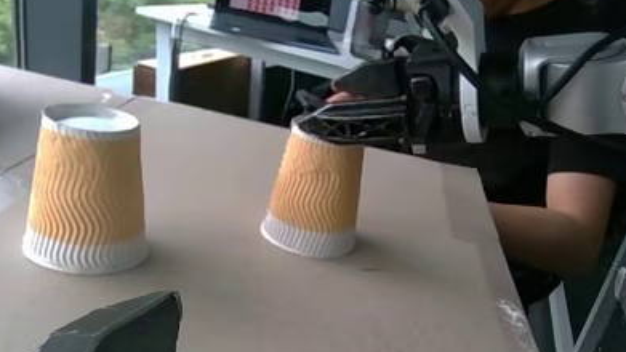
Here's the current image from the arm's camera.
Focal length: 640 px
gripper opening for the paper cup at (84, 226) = 59 millimeters
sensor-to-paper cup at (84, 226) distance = 356 millimeters
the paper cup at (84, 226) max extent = 100 millimeters
